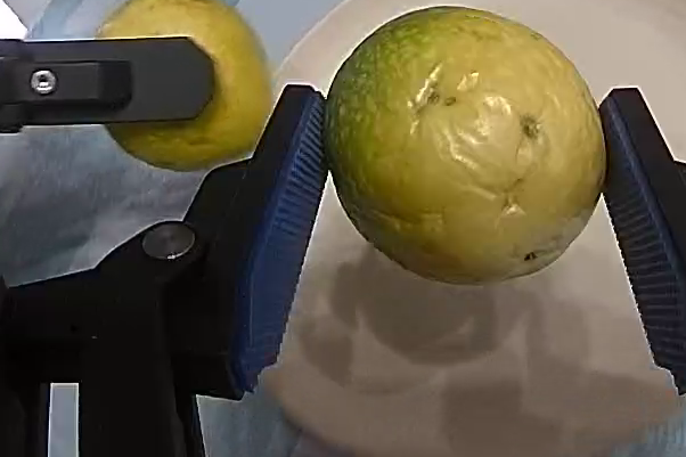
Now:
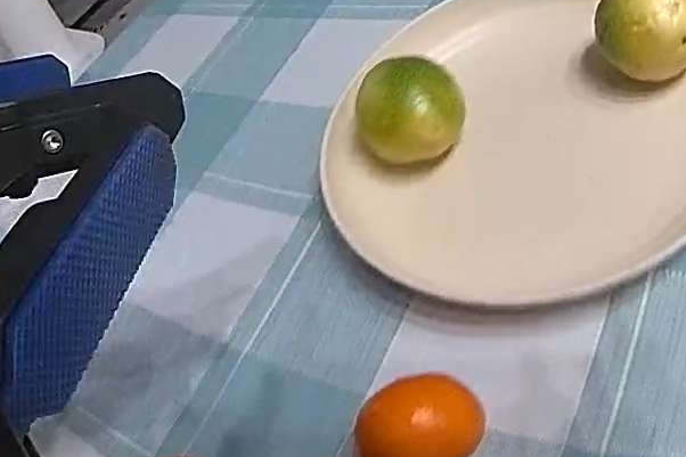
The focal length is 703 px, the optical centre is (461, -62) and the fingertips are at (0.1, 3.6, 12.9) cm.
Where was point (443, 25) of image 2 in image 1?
[390, 0]
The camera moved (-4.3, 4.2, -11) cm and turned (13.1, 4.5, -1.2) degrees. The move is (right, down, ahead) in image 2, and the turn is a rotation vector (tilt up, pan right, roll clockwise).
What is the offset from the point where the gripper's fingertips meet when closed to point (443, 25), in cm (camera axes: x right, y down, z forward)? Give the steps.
Same point in image 1: (390, 0)
Lens distortion: small
With the camera's turn undone = (390, 0) rotated by (-13.1, -4.5, 1.2) degrees = (325, 168)
Shift in y = 168 - 25 = 143 px
Pixels from centre = 168 - (-62) = 230 px
Depth = (focal length * move down - pixels from centre * move ahead) / shift = (703 * 4.2 - 230 * (-11)) / 143 = (2952.6 - (-2530)) / 143 = 5482.6 / 143 = 38.3 cm
Right of the camera = (x - centre x) * depth / focal length = (443 - 461) * 38.3 / 703 = -1.0 cm
Down from the camera = (y - centre y) * depth / focal length = (25 - (-62)) * 38.3 / 703 = 4.7 cm
From the fingertips = (right, down, depth) - fingertips = (-1.0, 4.7, 38.3) - (0.1, 3.6, 12.9) = (-1.1, 1.1, 25.4) cm
Between the fingers? no
